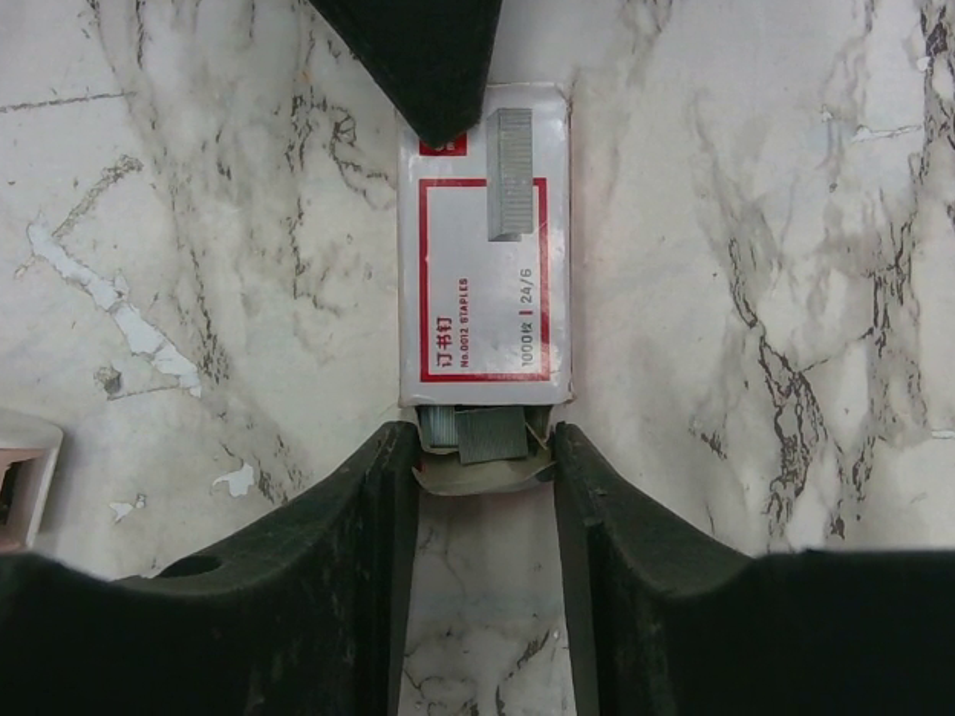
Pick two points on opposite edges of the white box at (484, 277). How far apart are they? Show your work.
True size ≈ 5.8 cm
Edge pixels: (483, 126), (485, 404)
Size in the image = √((485 − 483)² + (404 − 126)²) = 278 px
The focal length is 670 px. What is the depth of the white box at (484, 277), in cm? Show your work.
Distance from the camera = focal length × true size ÷ size in the image = 670 × 5.8 ÷ 278 = 14.0 cm
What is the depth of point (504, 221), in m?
0.139
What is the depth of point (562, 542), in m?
0.131
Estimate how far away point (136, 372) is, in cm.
15.2
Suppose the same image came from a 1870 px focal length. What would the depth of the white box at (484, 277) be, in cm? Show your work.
Distance from the camera = focal length × true size ÷ size in the image = 1870 × 5.8 ÷ 278 = 39.0 cm
